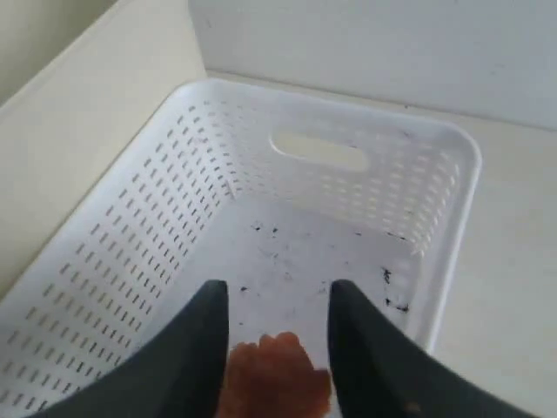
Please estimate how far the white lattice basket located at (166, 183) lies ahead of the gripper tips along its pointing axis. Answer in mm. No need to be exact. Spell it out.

one hundred eight millimetres

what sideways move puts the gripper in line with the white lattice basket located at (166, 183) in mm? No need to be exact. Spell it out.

fifty-seven millimetres left

